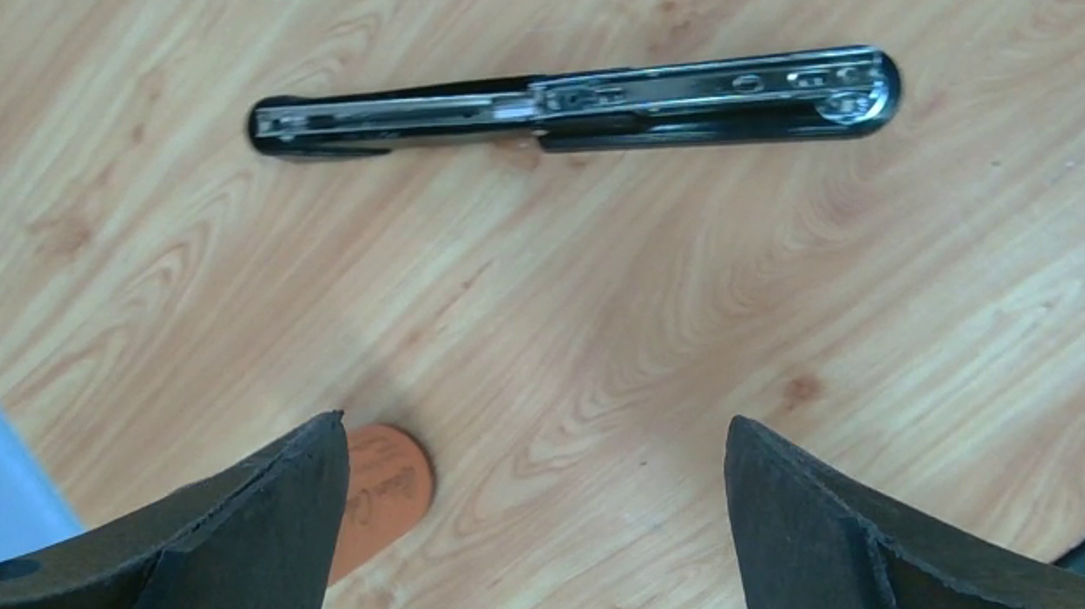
1. Measure the orange-brown disc at pixel (382,491) to the bare metal rail at pixel (575,99), straight line. Use centimeters.
18.1 cm
2. what length is the bare metal rail at pixel (575,99)
Use centimeters.
28.5 cm
